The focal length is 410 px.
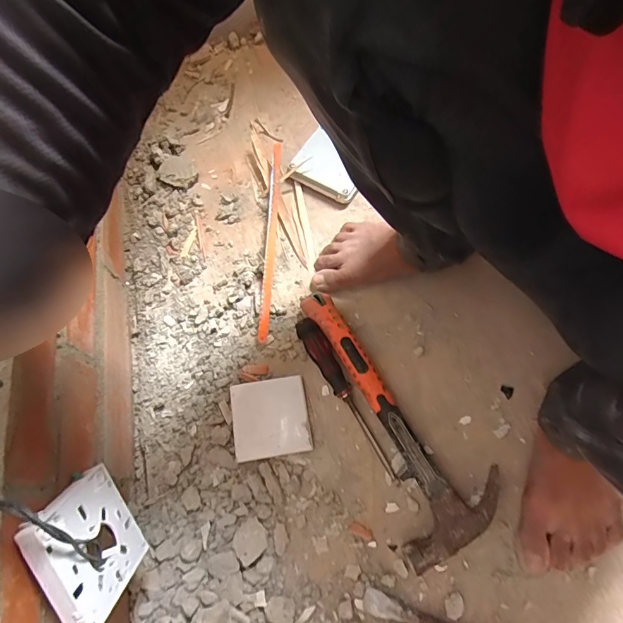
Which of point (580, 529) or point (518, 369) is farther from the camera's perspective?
point (518, 369)

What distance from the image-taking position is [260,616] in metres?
0.397

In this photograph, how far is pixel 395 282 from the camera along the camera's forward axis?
54.8cm

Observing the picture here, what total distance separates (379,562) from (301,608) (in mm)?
88

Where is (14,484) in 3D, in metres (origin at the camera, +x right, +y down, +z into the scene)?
(-0.201, 0.117, 0.279)

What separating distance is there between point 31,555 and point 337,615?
27.8 cm

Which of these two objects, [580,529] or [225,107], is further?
[225,107]

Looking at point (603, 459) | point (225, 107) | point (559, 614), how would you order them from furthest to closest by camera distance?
point (225, 107)
point (559, 614)
point (603, 459)

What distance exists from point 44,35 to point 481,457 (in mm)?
497

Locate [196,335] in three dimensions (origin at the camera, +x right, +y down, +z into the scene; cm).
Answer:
(-14.4, 3.0, 51.3)

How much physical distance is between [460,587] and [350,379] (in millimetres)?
231

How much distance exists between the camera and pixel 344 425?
47.3cm

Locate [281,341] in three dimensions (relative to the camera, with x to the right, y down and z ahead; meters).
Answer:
(-0.037, 0.037, 0.514)

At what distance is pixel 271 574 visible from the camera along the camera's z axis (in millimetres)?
411

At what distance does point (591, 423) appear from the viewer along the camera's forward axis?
1.178 ft

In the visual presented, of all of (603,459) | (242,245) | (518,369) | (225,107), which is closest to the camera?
(603,459)

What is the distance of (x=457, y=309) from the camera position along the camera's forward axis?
53.6 cm

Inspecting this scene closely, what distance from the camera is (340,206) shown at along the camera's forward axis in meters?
0.592

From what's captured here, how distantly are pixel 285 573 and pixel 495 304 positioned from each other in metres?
0.401

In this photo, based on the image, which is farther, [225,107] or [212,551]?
[225,107]

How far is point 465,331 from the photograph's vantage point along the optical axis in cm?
52.2

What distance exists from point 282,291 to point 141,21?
1.253ft

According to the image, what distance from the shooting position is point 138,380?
50.0cm
